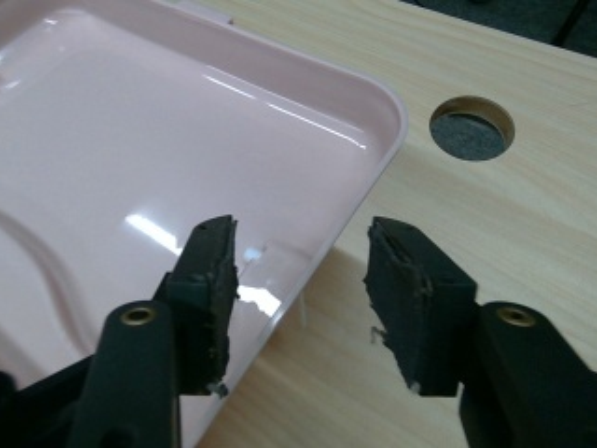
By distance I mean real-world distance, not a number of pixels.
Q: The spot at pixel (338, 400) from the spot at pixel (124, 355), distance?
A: 168 mm
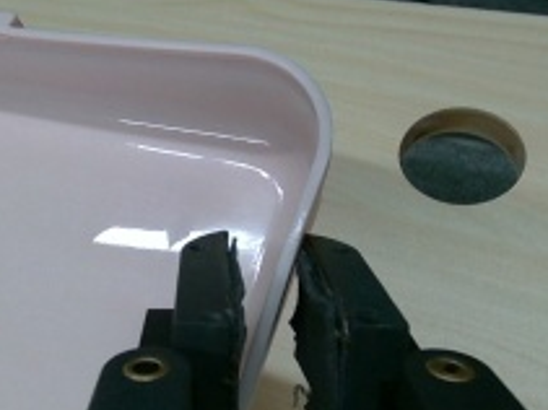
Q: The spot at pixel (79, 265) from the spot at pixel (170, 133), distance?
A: 51 mm
